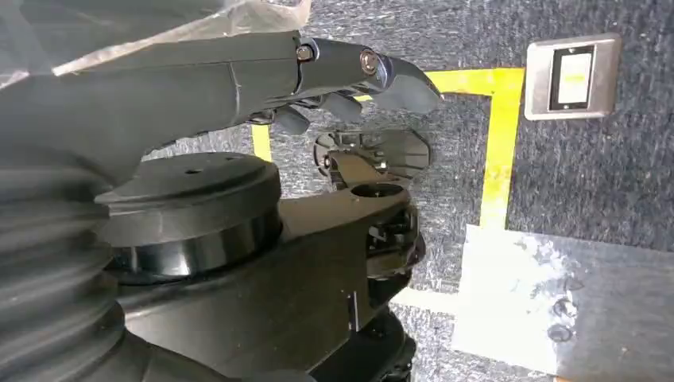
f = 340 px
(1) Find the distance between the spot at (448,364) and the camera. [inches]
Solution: 29.0 in
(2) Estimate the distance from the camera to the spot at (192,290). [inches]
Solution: 6.4 in
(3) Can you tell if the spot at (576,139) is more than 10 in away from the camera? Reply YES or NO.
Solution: YES
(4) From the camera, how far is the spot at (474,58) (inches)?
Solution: 21.4 in
